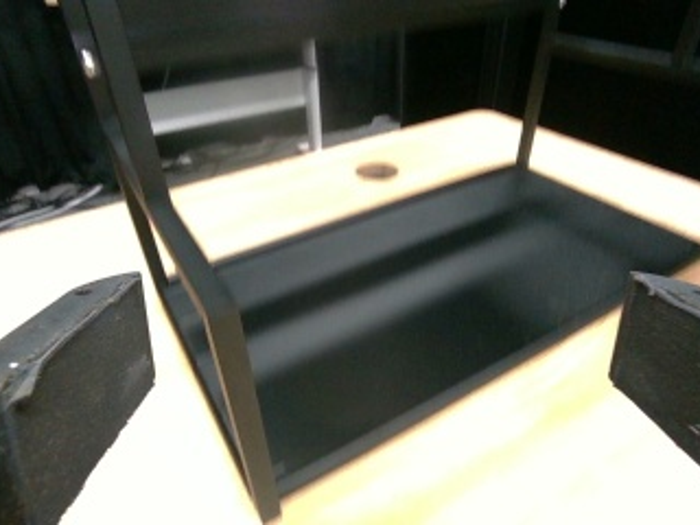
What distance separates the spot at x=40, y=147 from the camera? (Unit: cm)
174.9 cm

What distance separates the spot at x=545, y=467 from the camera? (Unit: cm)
25.9 cm

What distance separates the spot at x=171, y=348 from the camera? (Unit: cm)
33.3 cm

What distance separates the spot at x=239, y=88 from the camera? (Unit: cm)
166.6 cm

